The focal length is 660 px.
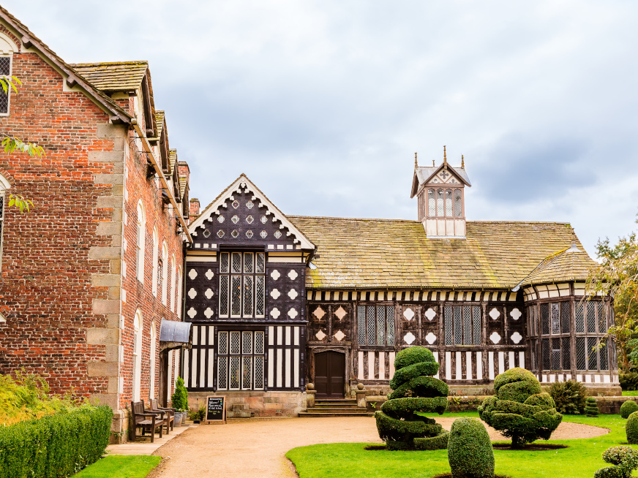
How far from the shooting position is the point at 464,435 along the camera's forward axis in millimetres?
11722

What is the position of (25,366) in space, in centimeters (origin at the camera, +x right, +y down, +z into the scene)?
(-689, 300, 1533)

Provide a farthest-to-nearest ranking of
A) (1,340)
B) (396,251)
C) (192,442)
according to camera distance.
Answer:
(396,251) > (192,442) > (1,340)

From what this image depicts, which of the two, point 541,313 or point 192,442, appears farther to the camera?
point 541,313

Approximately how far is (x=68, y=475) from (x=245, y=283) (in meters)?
16.1

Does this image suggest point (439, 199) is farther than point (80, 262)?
Yes

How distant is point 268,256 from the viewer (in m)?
27.8

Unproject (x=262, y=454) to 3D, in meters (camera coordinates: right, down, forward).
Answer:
(-1.42, 5.40, 16.27)

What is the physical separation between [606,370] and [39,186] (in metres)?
22.6

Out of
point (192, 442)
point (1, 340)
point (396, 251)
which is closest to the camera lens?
point (1, 340)

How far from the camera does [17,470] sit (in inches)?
365

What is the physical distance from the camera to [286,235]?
27.8 meters

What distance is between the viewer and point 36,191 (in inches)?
640

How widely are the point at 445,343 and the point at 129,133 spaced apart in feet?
59.0

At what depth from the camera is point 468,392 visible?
1144 inches

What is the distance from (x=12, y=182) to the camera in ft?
53.3

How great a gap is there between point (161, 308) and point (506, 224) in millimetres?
20445

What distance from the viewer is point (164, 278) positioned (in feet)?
75.5

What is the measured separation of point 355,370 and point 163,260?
1067 cm

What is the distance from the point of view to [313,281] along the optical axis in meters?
29.2

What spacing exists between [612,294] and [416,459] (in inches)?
580

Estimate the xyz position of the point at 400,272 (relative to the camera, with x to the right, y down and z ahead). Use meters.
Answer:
(3.74, 1.54, 30.42)
